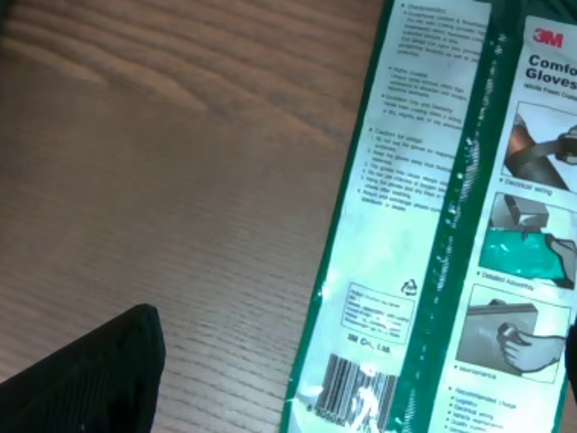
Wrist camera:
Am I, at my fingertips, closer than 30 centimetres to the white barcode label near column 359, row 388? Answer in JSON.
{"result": true}
